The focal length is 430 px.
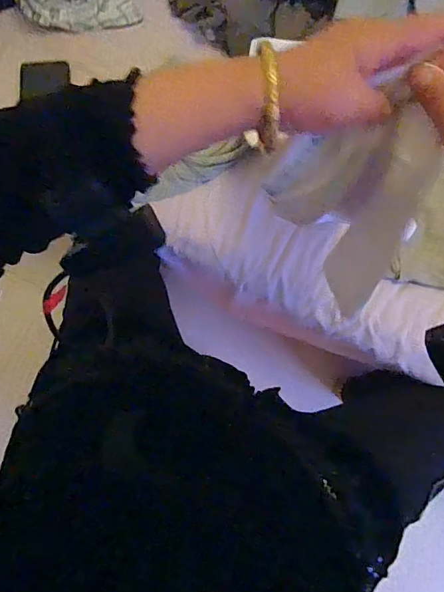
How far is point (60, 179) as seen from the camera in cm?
30.4

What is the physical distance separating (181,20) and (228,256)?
0.42m

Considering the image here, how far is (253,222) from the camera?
624mm

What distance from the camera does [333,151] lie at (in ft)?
0.96

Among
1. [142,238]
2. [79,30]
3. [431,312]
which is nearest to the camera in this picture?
[142,238]

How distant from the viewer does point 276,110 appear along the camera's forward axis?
22.8cm

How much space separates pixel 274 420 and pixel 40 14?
710 millimetres

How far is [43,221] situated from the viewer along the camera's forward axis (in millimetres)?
300

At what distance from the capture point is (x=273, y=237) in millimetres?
624

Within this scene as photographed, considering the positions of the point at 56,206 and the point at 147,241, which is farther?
the point at 147,241

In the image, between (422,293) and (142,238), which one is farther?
(422,293)

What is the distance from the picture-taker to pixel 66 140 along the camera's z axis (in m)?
0.30

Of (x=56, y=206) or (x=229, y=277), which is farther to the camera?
(x=229, y=277)

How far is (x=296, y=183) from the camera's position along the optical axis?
0.32 metres

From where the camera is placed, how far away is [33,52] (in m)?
0.68

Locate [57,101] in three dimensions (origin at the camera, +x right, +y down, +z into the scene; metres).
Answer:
(-0.110, -0.131, 0.279)

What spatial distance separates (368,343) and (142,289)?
0.34m

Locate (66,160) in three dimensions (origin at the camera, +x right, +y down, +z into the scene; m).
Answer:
(-0.112, -0.098, 0.305)

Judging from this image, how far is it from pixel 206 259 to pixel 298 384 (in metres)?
0.25

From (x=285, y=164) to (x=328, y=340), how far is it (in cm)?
44.2

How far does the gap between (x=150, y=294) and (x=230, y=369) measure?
15.9 cm

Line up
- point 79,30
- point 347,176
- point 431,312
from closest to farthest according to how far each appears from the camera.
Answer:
point 347,176 < point 431,312 < point 79,30

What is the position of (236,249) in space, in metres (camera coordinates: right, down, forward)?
(0.022, -0.070, 0.631)
